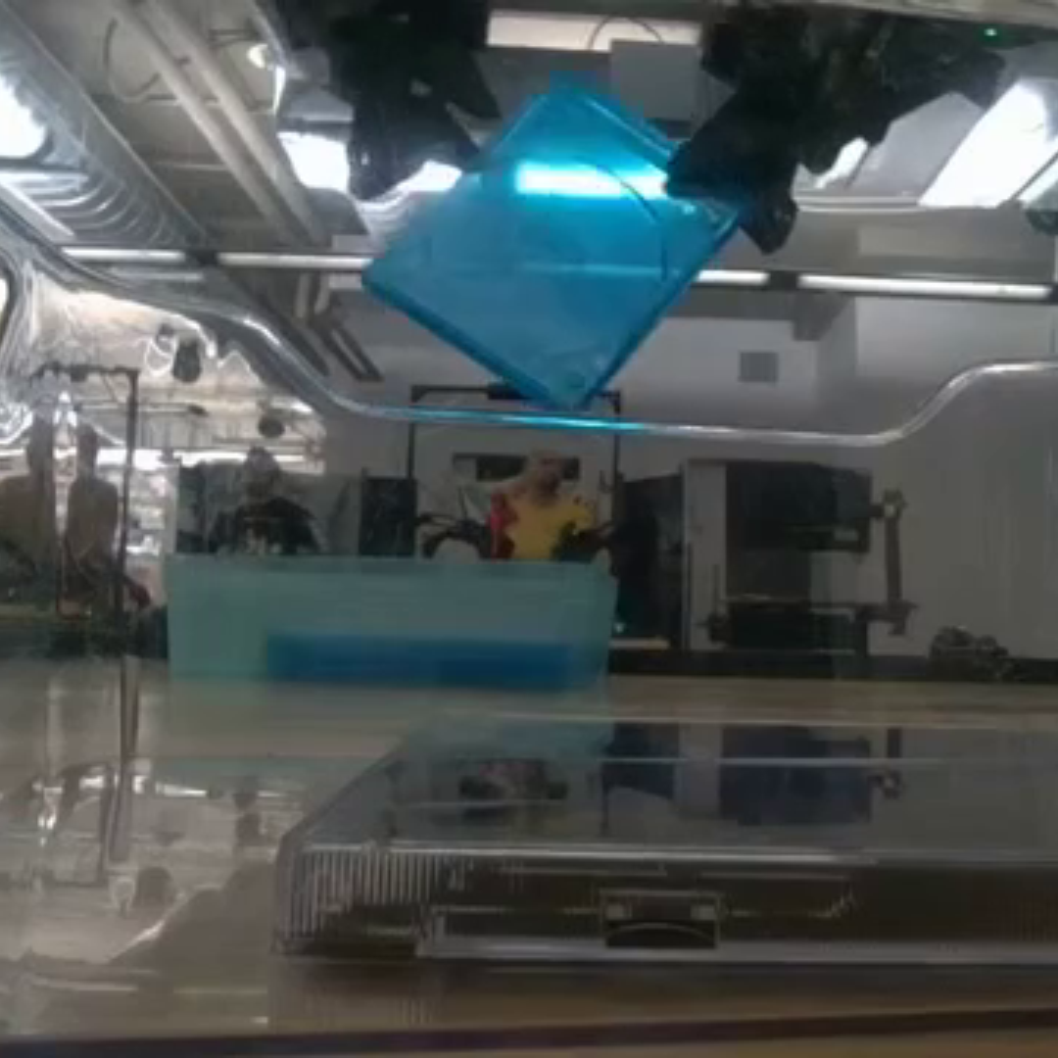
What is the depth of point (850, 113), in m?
0.524
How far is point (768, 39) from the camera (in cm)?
54.6
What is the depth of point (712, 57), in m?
0.580
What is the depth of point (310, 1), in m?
0.533
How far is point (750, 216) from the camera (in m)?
0.620
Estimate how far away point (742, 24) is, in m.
0.550
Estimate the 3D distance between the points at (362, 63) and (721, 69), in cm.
21.4
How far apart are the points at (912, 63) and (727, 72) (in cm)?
10.8
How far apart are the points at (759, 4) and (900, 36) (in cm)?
8.2
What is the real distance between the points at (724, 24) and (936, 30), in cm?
12.0
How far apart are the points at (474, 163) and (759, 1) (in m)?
0.184
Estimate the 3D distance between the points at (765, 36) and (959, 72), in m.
0.120
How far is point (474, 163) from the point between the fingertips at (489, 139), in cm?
1.7
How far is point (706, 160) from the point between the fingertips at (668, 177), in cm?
2.3
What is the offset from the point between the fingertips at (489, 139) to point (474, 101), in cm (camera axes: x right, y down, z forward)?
-0.6, -1.2, -2.0
